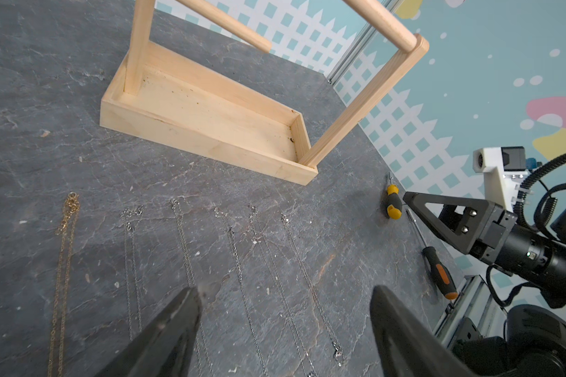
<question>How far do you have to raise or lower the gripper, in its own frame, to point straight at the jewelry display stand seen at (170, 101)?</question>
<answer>up 1.8 centimetres</answer>
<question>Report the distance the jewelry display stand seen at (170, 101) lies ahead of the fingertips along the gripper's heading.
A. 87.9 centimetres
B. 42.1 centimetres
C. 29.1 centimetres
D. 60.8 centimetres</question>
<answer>C</answer>
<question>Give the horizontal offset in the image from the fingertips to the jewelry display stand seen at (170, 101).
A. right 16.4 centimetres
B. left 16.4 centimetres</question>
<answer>B</answer>
